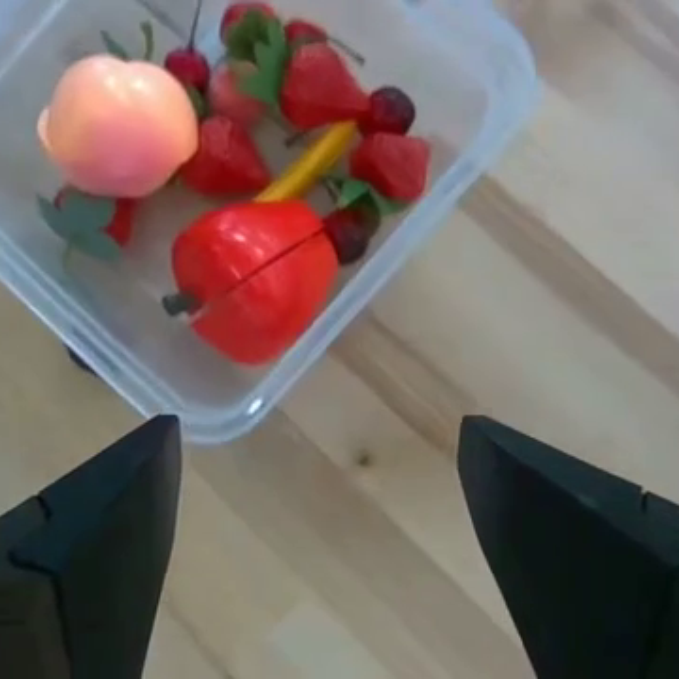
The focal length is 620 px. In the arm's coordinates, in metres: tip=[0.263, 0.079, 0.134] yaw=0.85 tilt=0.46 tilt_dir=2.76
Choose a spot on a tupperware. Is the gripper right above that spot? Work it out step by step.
Tupperware: at (442, 48)
Going straight down, the gripper lands at: (362, 408)
Gap right in the image ~ 0.035 m
Gap up in the image ~ 0.154 m
Image right, in the arm's axes = (cos(yaw), sin(yaw)) = (cos(0.85), sin(0.85)) = (0.660, 0.751)
Image up, in the arm's axes = (-sin(yaw), cos(yaw)) = (-0.751, 0.660)
Move = gap right * image right + gap up * image up = 0.035 * (0.660, 0.751) + 0.154 * (-0.751, 0.660) = (-0.093, 0.128) m
New position = tip + move = (0.263, 0.079) + (-0.093, 0.128) = (0.170, 0.207) m
Distance to move = sqrt((-0.093)**2 + 0.128**2) = 0.158 m
Lined up (within 0.02 m)? 0.158 >= 0.02, so no
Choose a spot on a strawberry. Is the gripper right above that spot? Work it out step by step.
Strawberry: at (225, 170)
Going straight down, the gripper lands at: (362, 408)
Gap right in the image ~ -0.052 m
Gap up in the image ~ 0.094 m
Image right, in the arm's axes = (cos(yaw), sin(yaw)) = (cos(0.85), sin(0.85)) = (0.660, 0.751)
Image up, in the arm's axes = (-sin(yaw), cos(yaw)) = (-0.751, 0.660)
Move = gap right * image right + gap up * image up = -0.052 * (0.660, 0.751) + 0.094 * (-0.751, 0.660) = (-0.105, 0.023) m
New position = tip + move = (0.263, 0.079) + (-0.105, 0.023) = (0.158, 0.102) m
Distance to move = sqrt((-0.105)**2 + 0.023**2) = 0.107 m
Lined up (within 0.02 m)? 0.107 >= 0.02, so no
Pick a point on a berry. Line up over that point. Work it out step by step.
Berry: at (387, 115)
Going straight down, the gripper lands at: (362, 408)
Gap right in the image ~ 0.011 m
Gap up in the image ~ 0.115 m
Image right, in the arm's axes = (cos(yaw), sin(yaw)) = (cos(0.85), sin(0.85)) = (0.660, 0.751)
Image up, in the arm's axes = (-sin(yaw), cos(yaw)) = (-0.751, 0.660)
Move = gap right * image right + gap up * image up = 0.011 * (0.660, 0.751) + 0.115 * (-0.751, 0.660) = (-0.079, 0.084) m
New position = tip + move = (0.263, 0.079) + (-0.079, 0.084) = (0.184, 0.163) m
Distance to move = sqrt((-0.079)**2 + 0.084**2) = 0.115 m
Already lined up (within 0.02 m)? 0.115 >= 0.02, so no
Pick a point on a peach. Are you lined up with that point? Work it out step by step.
Peach: at (119, 119)
Going straight down, the gripper lands at: (362, 408)
Gap right in the image ~ -0.080 m
Gap up in the image ~ 0.100 m
Image right, in the arm's axes = (cos(yaw), sin(yaw)) = (cos(0.85), sin(0.85)) = (0.660, 0.751)
Image up, in the arm's axes = (-sin(yaw), cos(yaw)) = (-0.751, 0.660)
Move = gap right * image right + gap up * image up = -0.080 * (0.660, 0.751) + 0.100 * (-0.751, 0.660) = (-0.128, 0.006) m
New position = tip + move = (0.263, 0.079) + (-0.128, 0.006) = (0.135, 0.085) m
Distance to move = sqrt((-0.128)**2 + 0.006**2) = 0.128 m
Lined up (within 0.02 m)? 0.128 >= 0.02, so no
